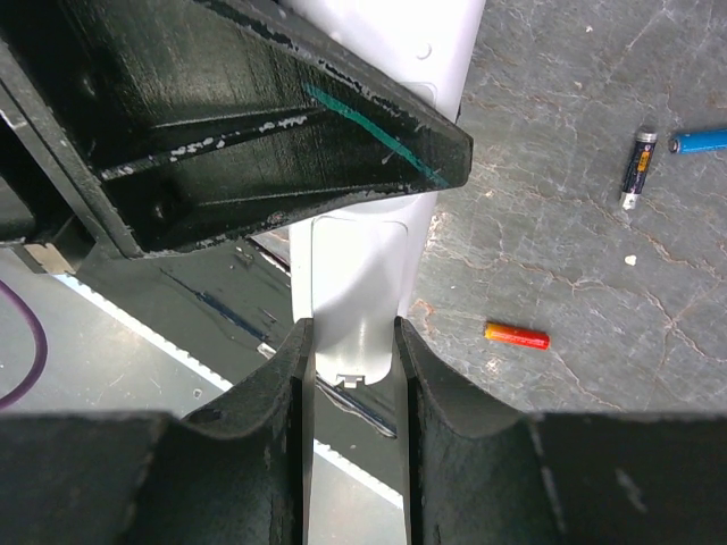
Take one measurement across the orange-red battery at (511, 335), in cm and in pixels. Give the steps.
Physical size: about 4.4 cm
Endpoints: (485, 330), (549, 343)
Size in pixels = sqrt((549 - 485)^2 + (343 - 330)^2) = 65 px
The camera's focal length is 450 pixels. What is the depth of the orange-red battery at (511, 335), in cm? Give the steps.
Distance = focal length * physical size / size in pixels = 450 * 4.4 / 65 = 30.5 cm
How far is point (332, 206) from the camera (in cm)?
10.7
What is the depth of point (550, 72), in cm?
23.6
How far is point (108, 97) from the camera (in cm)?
8.9
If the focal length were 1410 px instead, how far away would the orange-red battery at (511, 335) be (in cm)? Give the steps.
Distance = focal length * physical size / size in pixels = 1410 * 4.4 / 65 = 95.4 cm
